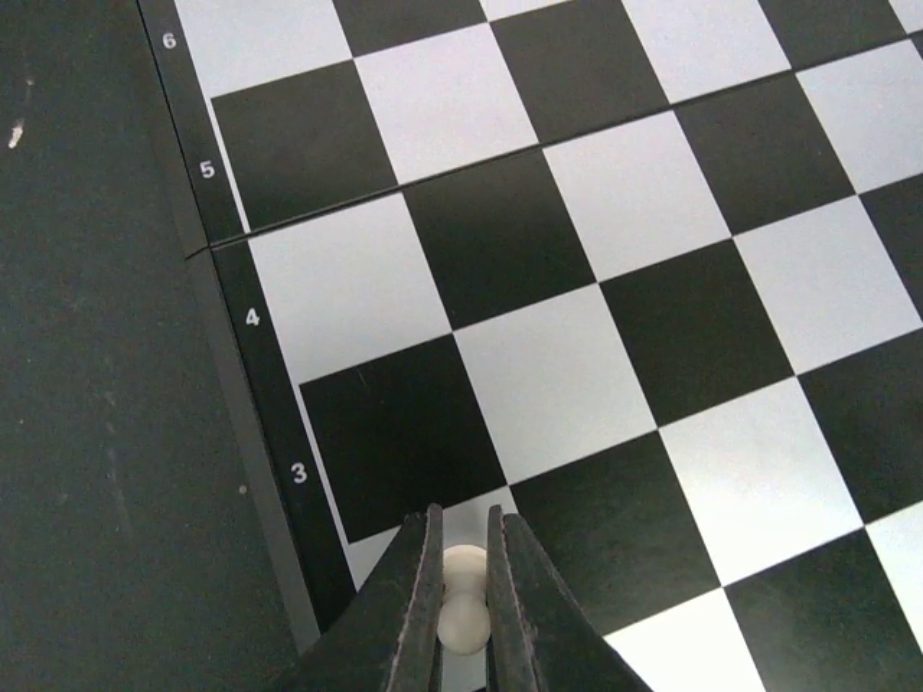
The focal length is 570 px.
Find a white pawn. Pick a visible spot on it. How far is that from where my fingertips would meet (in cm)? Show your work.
Where the fingertips would meet: pixel (468, 544), depth ≈ 9.6 cm
White pawn: pixel (463, 630), depth ≈ 8.0 cm
Forward = object depth - fingertip depth = 8.0 - 9.6 = -1.6 cm
Right of the fingertips ≈ -0.1 cm
Down from the fingertips ≈ 0.7 cm
Distance = √(forward² + right² + down²) = √((-1.6)² + (-0.1)² + 0.7²) = 1.7 cm
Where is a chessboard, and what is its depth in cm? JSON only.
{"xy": [571, 263], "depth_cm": 11.5}
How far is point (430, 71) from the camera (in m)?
0.122
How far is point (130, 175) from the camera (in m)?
0.129
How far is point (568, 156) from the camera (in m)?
0.120
